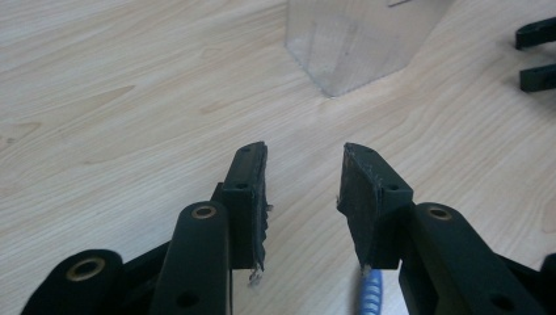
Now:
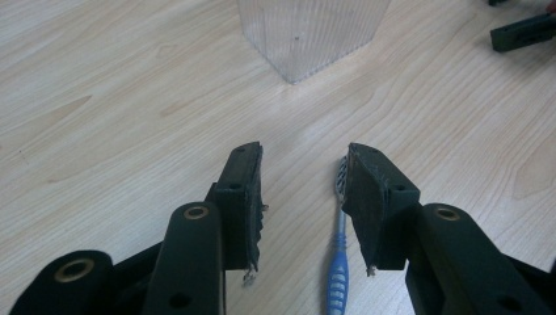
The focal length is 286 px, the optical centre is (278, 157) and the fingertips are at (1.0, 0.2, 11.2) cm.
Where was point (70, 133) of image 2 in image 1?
[110, 118]
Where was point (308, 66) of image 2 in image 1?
[347, 83]
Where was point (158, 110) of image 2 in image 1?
[198, 107]
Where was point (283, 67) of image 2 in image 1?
[323, 81]
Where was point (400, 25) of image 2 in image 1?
[433, 57]
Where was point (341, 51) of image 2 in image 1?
[378, 73]
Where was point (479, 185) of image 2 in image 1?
[508, 215]
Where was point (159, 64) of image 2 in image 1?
[202, 65]
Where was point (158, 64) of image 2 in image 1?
[201, 64]
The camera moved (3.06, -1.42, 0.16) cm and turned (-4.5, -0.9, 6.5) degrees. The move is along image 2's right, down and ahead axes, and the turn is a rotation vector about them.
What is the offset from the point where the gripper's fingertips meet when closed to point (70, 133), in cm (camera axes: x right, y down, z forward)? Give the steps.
In image 1: (110, 118)
Lens distortion: small
Without the rotation = (110, 118) rotated by (4.5, 0.9, -6.5) degrees = (110, 115)
Shift in x = 110 − 70 = 40 px
Pixels from centre = 110 − 278 = -168 px
Depth = (focal length × move right − pixels from centre × move ahead) ÷ shift = (286 × 3.06 − (-168) × 0.16) ÷ 40 = (875.16 − (-26.88)) ÷ 40 = 902.04 ÷ 40 = 22.6 cm
Right of the camera ≈ -16.6 cm
Down from the camera ≈ -2.0 cm
From the fingertips = (right, down, depth) − fingertips = (-16.6, -2.0, 22.6) − (1.0, 0.2, 11.2) = (-17.6, -2.2, 11.4) cm
Between the fingers? no
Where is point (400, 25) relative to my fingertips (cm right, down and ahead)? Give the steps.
In image 1: (433, 57)
Lens distortion: small
Without the rotation = (433, 57) rotated by (4.5, 0.9, -6.5) degrees = (430, 12)
Shift in x = 430 − 400 = 30 px
Pixels from centre = 430 − 278 = 152 px
Depth = (focal length × move right − pixels from centre × move ahead) ÷ shift = (286 × 3.06 − 152 × 0.16) ÷ 30 = (875.16 − 24.32) ÷ 30 = 850.84 ÷ 30 = 28.4 cm
Right of the camera ≈ 12.3 cm
Down from the camera ≈ -13.3 cm
From the fingertips = (right, down, depth) − fingertips = (12.3, -13.3, 28.4) − (1.0, 0.2, 11.2) = (11.3, -13.5, 17.2) cm
Between the fingers? no
